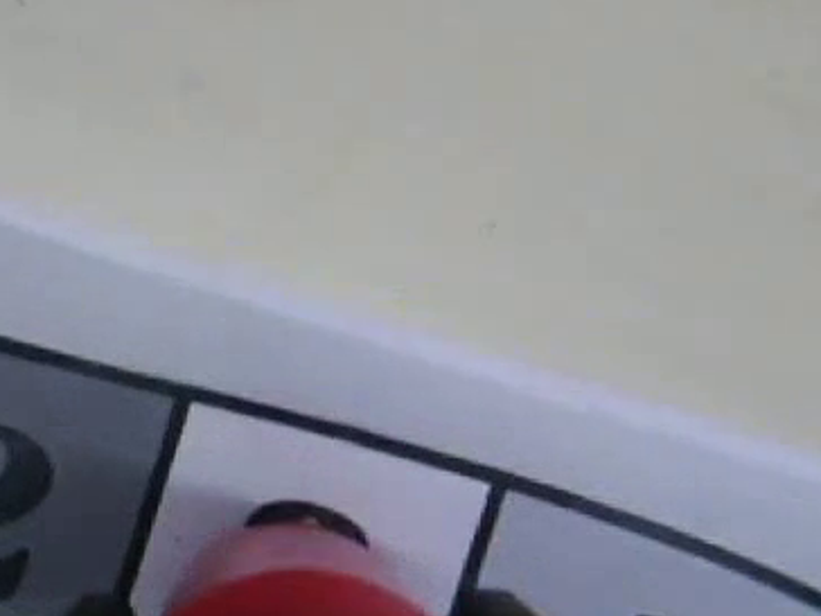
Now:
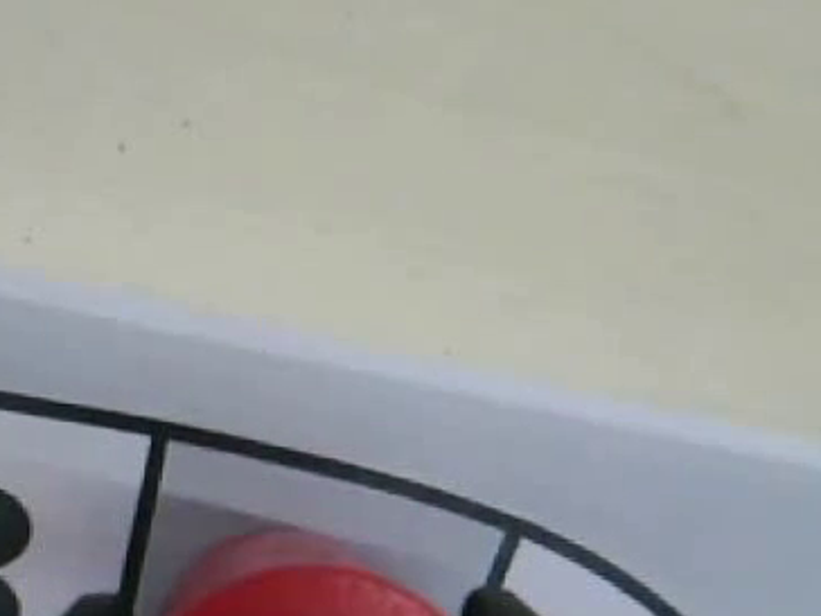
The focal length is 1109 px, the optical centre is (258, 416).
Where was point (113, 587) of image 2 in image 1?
out of view
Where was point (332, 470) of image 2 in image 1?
[660, 535]
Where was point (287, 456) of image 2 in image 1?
[618, 517]
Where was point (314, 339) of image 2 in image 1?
[655, 406]
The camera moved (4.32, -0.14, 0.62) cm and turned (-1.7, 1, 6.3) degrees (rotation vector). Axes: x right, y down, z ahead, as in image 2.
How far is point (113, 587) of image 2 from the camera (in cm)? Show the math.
Same point in image 1: out of view, so can't triangulate
Depth ≈ 14.3 cm
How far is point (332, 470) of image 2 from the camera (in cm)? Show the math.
Same point in image 1: (660, 535)
Lens distortion: small
With the camera's turn undone = (660, 535) rotated by (1.7, -1, -6.3) degrees = (646, 458)
Shift in x = 646 - 332 = 314 px
Pixels from centre = 646 - 258 = 388 px
Depth = (focal length × move right - pixels from centre × move ahead) / shift = (1109 × 4.32 - 388 × 0.62) / 314 = (4790.88 - 240.56) / 314 = 4550.32 / 314 = 14.5 cm
